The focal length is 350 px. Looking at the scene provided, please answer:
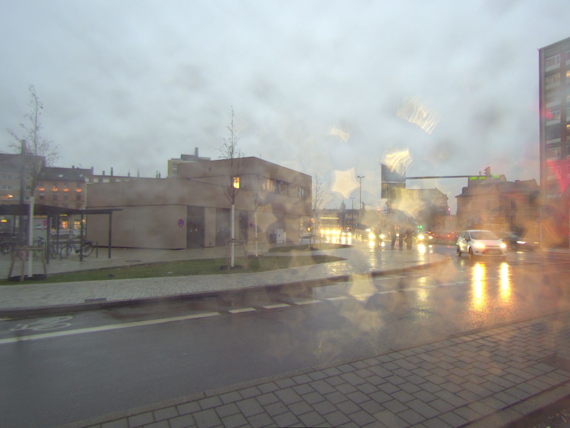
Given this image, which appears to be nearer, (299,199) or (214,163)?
(214,163)

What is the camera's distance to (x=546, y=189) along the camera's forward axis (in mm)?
69032

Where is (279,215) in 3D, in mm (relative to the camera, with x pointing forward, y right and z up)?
(35981, -494, -161)

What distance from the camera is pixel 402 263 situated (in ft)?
42.1

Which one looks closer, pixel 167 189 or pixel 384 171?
pixel 167 189

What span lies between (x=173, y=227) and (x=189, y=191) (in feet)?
8.61

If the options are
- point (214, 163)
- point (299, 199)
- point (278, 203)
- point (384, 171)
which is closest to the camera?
point (384, 171)

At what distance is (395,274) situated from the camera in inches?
422

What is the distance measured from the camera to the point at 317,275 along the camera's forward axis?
9.88 m

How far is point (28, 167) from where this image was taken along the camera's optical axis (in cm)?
1142

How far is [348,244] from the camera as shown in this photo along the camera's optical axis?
27.9 meters

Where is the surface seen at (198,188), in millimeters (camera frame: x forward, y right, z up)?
(25503, -6112, 1754)

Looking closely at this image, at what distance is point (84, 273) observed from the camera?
12.7 m

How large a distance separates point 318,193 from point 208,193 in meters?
8.18

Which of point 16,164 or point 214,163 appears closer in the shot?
point 16,164

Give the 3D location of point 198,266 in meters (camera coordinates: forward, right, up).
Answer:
(14.45, -3.48, -2.04)

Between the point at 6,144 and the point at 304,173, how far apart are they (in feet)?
105

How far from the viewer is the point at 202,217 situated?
25.9 meters

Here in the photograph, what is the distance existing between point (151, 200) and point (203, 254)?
21.8ft

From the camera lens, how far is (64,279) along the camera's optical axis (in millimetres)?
10696

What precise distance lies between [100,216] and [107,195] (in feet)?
5.09

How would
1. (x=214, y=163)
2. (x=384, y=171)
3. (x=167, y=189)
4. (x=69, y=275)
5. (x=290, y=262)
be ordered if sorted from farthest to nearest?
(x=214, y=163) → (x=384, y=171) → (x=167, y=189) → (x=290, y=262) → (x=69, y=275)

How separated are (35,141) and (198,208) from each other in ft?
47.6
